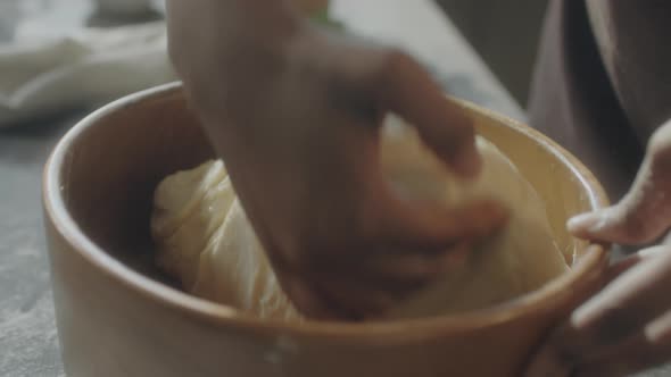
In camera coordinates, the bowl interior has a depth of 578mm.
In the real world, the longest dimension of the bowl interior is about 250mm.
